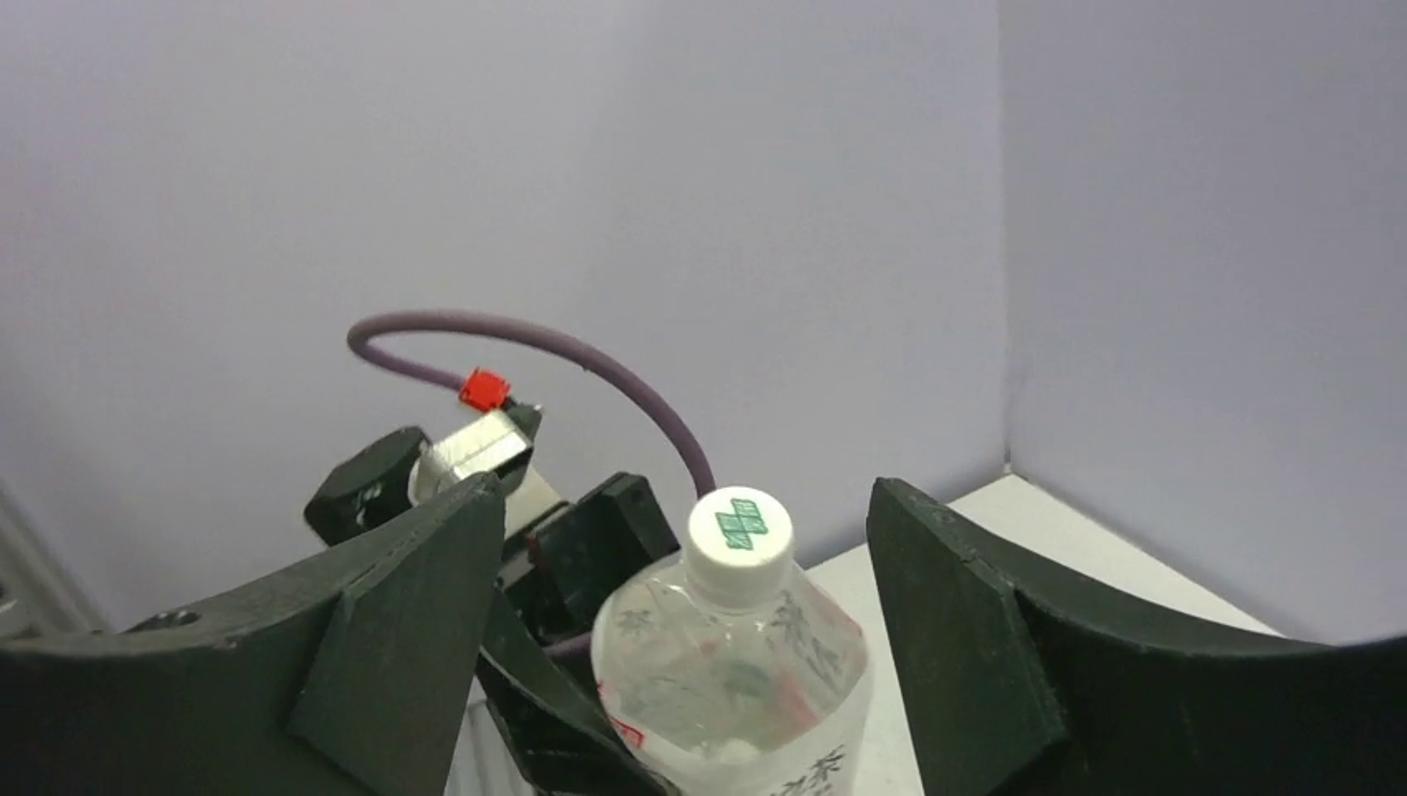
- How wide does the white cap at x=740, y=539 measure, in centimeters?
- 3.1 cm.
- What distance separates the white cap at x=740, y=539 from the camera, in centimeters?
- 20.2 cm.
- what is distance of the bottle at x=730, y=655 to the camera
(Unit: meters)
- 0.212 m.
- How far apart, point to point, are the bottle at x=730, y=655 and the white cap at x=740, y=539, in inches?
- 1.5 in.
